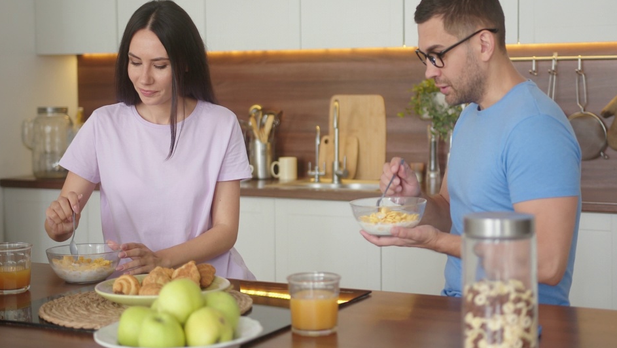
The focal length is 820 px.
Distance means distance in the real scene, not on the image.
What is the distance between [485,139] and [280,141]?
2.28 metres

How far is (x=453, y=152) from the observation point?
207 centimetres

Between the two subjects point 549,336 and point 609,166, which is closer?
point 549,336

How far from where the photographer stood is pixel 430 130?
362 cm

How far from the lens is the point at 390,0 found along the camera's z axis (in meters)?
3.44

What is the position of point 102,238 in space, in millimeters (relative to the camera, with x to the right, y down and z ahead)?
(-993, 312, 4013)

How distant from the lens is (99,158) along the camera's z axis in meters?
2.26

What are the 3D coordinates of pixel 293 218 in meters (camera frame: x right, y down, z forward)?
(-0.06, 0.19, 3.46)

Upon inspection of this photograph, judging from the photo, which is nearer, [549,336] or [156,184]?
[549,336]

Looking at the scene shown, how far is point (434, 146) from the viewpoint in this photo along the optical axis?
143 inches

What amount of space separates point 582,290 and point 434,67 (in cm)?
144

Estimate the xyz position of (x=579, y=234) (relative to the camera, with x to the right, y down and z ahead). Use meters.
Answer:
(1.00, 0.22, 2.99)

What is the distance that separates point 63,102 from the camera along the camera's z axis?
14.6 ft

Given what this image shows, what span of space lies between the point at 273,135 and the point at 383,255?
39.0 inches

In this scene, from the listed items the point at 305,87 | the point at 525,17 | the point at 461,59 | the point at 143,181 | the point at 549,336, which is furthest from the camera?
the point at 305,87

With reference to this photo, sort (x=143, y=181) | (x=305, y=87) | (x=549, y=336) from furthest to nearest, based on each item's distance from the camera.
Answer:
(x=305, y=87), (x=143, y=181), (x=549, y=336)

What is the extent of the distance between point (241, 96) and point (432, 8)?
92.0 inches

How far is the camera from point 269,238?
11.6 ft

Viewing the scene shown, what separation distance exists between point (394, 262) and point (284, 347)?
6.57ft

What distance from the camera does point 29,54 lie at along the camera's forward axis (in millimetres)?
4178

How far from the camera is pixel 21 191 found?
4.02m

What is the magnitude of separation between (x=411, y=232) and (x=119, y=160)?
957mm

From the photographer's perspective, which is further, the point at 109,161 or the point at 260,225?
the point at 260,225
